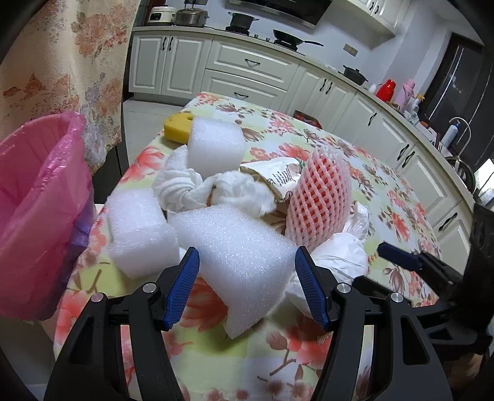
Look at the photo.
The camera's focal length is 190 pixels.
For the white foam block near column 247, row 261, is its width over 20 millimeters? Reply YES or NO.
YES

